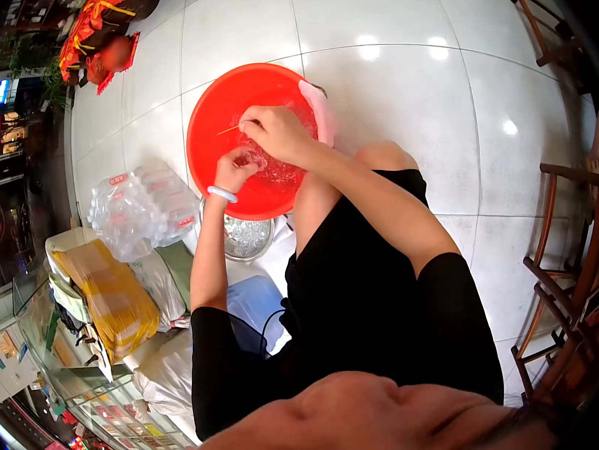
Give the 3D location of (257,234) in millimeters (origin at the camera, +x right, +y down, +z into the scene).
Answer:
(-158, 37, 852)

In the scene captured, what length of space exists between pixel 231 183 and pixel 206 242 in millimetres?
113

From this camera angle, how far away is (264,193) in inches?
24.78

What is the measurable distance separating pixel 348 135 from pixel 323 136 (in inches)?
12.19

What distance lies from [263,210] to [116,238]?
0.520 meters

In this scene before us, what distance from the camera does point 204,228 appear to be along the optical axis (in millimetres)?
387

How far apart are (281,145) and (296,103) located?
406mm

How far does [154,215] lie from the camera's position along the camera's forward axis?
28.85 inches

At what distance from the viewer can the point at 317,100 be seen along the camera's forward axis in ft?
1.282

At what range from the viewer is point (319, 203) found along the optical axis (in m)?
0.351

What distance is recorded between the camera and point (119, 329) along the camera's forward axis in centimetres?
54.3

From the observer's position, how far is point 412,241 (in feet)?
0.914

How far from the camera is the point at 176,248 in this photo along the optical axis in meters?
0.993

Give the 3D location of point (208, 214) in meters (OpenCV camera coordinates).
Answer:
(-0.164, -0.019, 0.391)

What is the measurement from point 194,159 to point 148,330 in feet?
2.310

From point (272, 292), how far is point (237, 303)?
5.89 inches

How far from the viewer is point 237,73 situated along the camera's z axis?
415mm

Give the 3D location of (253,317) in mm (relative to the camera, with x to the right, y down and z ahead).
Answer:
(-147, 307, 705)
